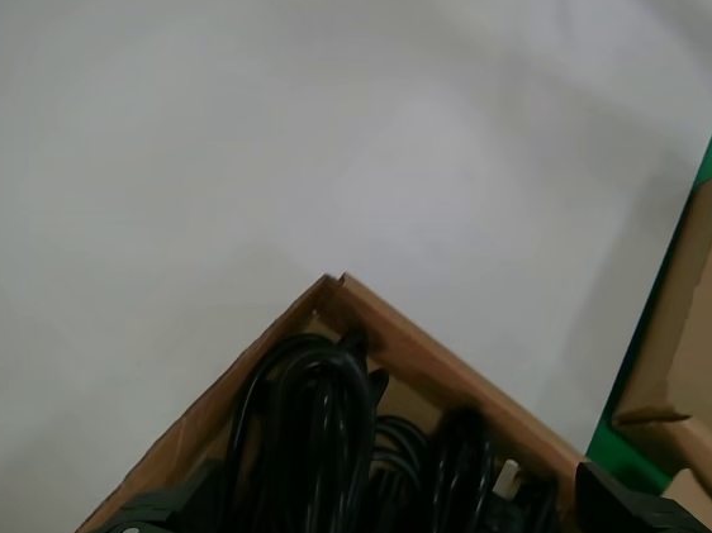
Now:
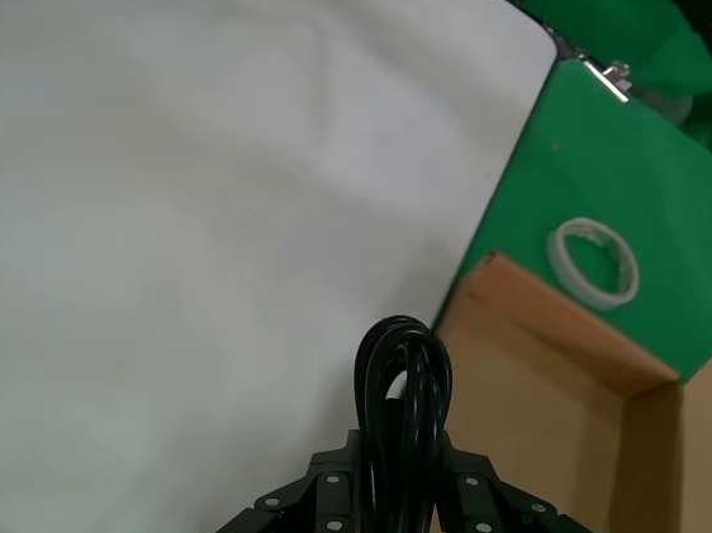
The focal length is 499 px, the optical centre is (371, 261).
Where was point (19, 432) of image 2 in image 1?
[379, 257]
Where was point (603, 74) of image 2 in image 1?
out of view
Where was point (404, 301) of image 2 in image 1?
[653, 198]
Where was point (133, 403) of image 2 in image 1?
[454, 249]
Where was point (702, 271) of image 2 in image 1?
out of view
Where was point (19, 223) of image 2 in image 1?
[351, 94]
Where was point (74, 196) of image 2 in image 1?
[386, 76]
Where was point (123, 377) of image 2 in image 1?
[444, 228]
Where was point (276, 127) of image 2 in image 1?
[531, 32]
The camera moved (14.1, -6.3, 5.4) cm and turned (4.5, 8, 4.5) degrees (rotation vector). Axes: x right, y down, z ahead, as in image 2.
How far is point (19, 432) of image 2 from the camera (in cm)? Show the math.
Same point in image 1: (379, 257)
Lens distortion: small
Corrected for the turn = (379, 257) rotated by (-4.5, -8, -4.5) degrees = (310, 299)
Disparity in x = 310 − 19 = 291 px
Pixels from centre = 310 − 371 = -61 px
Depth = (focal length × move right − pixels from centre × move ahead) / disparity = (499 × 14.1 − (-61) × 5.4) / 291 = (7035.9 − (-329.4)) / 291 = 7365.3 / 291 = 25.3 cm
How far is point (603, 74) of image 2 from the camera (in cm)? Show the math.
Same point in image 1: out of view, so can't triangulate
Depth by eye ≈ 66.4 cm
